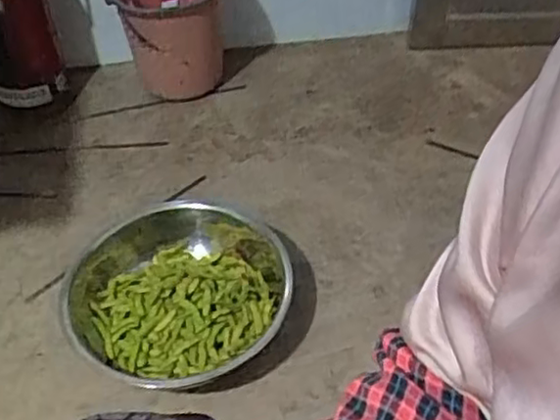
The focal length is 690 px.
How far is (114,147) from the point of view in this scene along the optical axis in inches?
54.87

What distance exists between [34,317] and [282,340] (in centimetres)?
40.6

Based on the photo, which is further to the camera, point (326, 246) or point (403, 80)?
point (403, 80)

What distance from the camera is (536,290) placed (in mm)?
303

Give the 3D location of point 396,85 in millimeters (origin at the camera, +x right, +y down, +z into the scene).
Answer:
(273, -291, 1601)

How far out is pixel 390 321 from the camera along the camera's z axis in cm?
113.5

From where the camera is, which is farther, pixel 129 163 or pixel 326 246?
pixel 129 163

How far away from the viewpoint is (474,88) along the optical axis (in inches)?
62.54

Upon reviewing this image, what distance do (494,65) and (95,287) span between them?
3.530ft

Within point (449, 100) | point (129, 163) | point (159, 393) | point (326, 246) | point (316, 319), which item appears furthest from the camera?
point (449, 100)

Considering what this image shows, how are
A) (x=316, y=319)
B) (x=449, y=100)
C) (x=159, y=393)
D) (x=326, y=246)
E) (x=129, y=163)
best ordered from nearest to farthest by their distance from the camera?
1. (x=159, y=393)
2. (x=316, y=319)
3. (x=326, y=246)
4. (x=129, y=163)
5. (x=449, y=100)

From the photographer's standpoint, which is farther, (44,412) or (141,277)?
(141,277)

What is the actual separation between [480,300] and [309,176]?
1.021 meters

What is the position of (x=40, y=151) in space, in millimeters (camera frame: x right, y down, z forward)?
(-476, -117, 1375)

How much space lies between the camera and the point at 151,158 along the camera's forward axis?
1384 mm

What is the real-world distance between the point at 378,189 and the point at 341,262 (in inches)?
7.89

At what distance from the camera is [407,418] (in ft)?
1.303

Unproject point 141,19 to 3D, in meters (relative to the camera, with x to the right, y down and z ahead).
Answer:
(-0.265, -0.365, 1.319)

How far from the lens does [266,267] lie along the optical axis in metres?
1.176

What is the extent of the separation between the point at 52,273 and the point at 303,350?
45.1 cm

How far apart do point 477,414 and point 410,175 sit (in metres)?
0.993

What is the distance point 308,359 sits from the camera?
1.056 metres

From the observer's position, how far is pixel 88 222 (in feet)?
4.146
